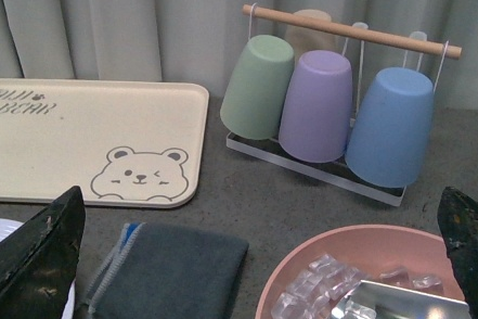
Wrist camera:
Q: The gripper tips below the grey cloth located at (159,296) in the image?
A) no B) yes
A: A) no
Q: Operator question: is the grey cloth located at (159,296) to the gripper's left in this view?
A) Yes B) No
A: A) Yes
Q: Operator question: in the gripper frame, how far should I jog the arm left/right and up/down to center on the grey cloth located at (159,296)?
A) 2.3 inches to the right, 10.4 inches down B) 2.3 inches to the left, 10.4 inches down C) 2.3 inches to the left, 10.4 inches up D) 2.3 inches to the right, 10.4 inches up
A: B) 2.3 inches to the left, 10.4 inches down
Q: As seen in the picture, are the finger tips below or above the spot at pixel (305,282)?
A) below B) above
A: B) above
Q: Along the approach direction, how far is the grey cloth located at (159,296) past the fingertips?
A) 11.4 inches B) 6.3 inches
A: B) 6.3 inches
